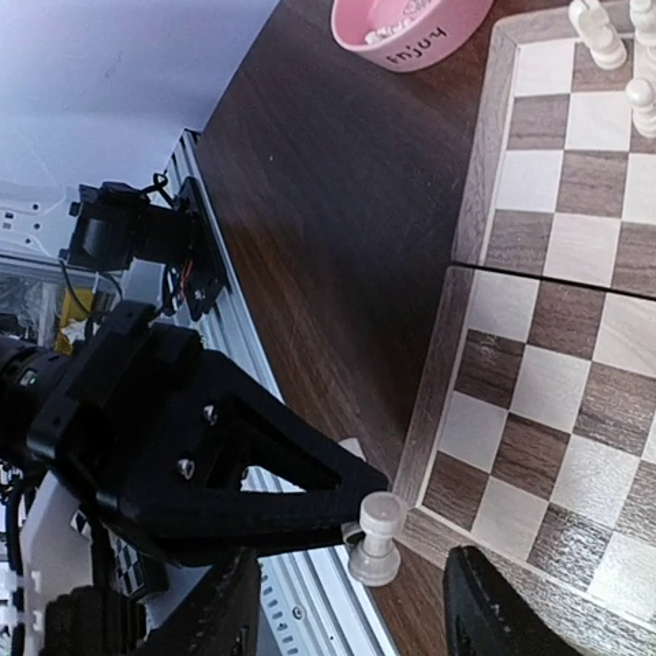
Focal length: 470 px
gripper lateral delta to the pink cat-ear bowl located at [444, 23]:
Right by 59mm
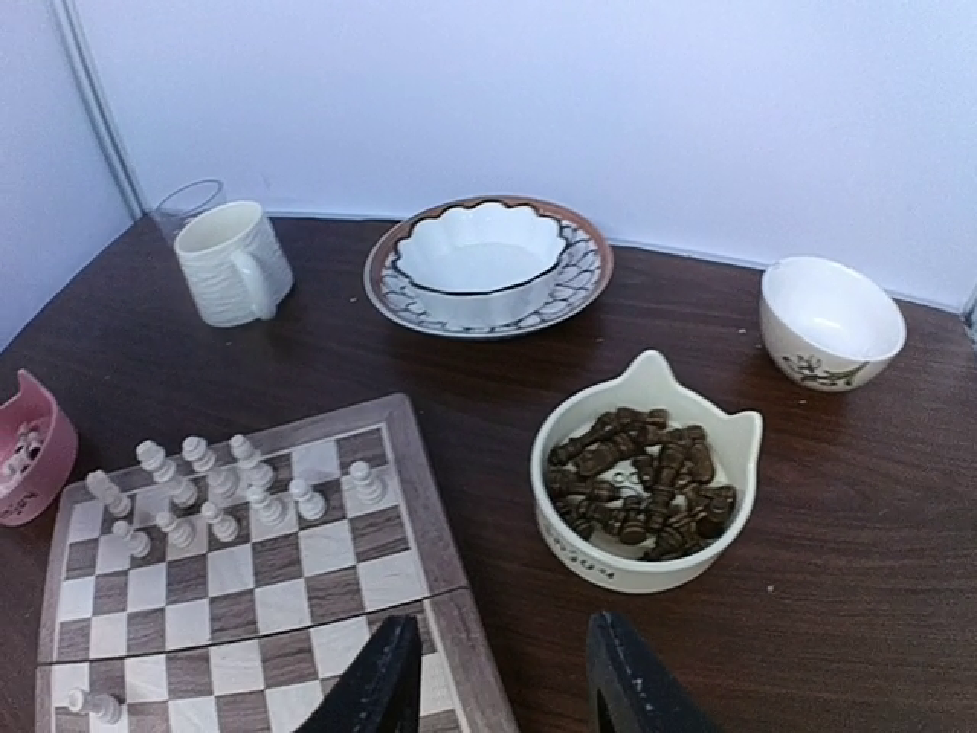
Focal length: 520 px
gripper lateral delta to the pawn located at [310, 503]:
Left by 106mm
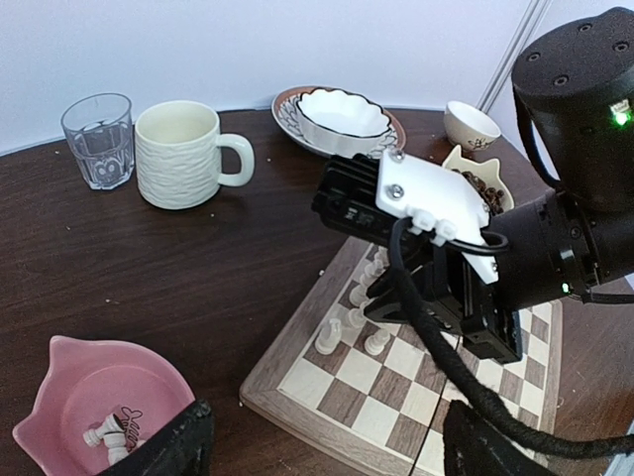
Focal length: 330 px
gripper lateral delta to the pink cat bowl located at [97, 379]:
Left by 181mm
